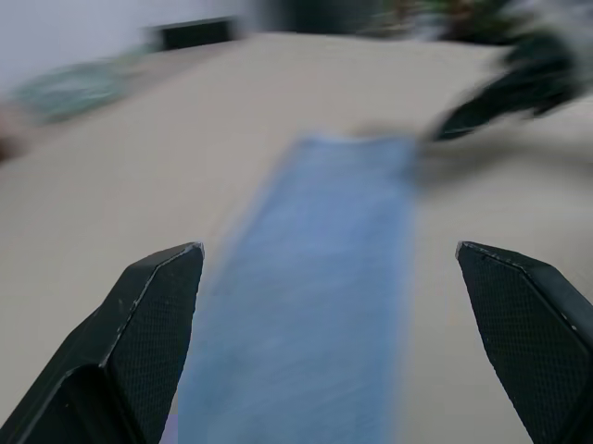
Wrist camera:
**what's the real distance the point at (x=374, y=240) to the point at (x=309, y=375)**
4.2 in

**what's the real distance the point at (x=390, y=230) to the point at (x=275, y=215)**
3.3 in

**what's the real distance the point at (x=78, y=349) to the point at (x=321, y=178)**
10.4 in

**So which is further, the point at (x=374, y=240) or the point at (x=78, y=349)?**
The point at (x=374, y=240)

**Estimate the camera's range to the point at (x=309, y=375).**
7.1 in

